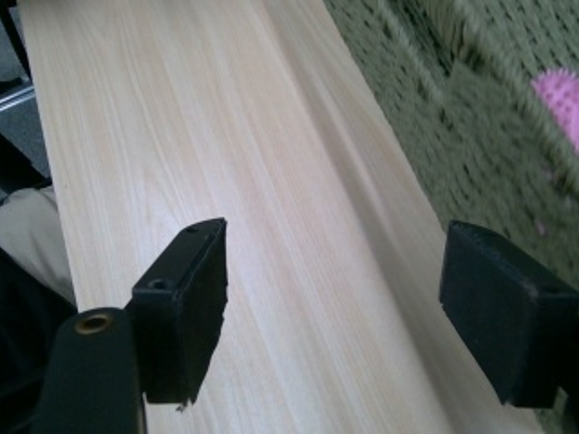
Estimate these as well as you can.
**Question:** I'd like the distance from the camera to the spot at (426,355).
(1) 210 mm
(2) 96 mm
**Answer:** 1

**Question:** I'd like the distance from the camera to the spot at (462,295).
(1) 91 mm
(2) 45 mm
(3) 22 mm
**Answer:** 1

**Question:** I'd like the distance from the camera to the spot at (187,33).
(1) 145 mm
(2) 311 mm
**Answer:** 2

**Question:** I'd like the distance from the camera to the spot at (489,64).
(1) 126 mm
(2) 187 mm
**Answer:** 1

**Question:** I'd like the distance from the camera to the spot at (464,304).
(1) 90 mm
(2) 180 mm
(3) 721 mm
(4) 360 mm
**Answer:** 1

**Question:** I'd like the distance from the camera to the spot at (549,145).
(1) 113 mm
(2) 191 mm
**Answer:** 1

**Question:** Less than 200 mm between the lens and the spot at (0,369)?
(1) Yes
(2) No
**Answer:** 2

